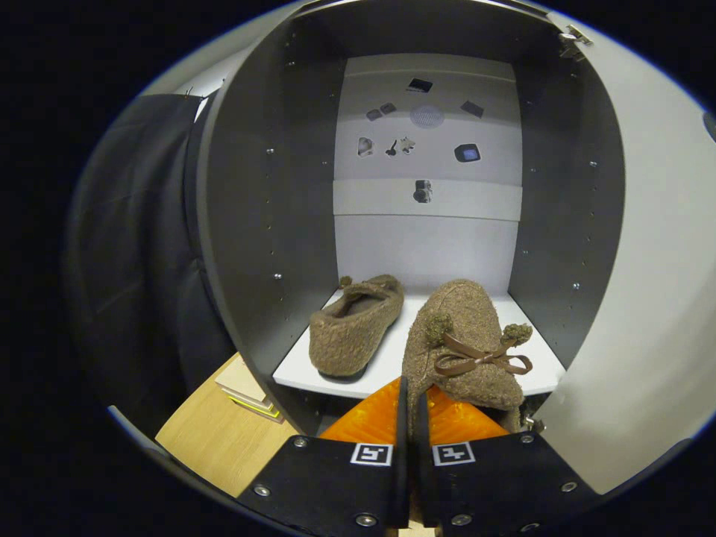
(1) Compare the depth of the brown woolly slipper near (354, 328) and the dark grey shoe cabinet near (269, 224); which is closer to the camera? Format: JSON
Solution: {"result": "brown woolly slipper"}
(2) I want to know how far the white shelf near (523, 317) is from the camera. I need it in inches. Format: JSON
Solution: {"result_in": 12.0}
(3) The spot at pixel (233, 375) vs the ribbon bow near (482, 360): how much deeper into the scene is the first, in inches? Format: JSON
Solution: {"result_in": 14.4}
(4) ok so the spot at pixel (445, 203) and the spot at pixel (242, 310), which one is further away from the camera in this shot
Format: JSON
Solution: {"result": "spot at pixel (445, 203)"}
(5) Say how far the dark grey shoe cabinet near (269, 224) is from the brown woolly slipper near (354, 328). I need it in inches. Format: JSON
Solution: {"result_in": 5.8}
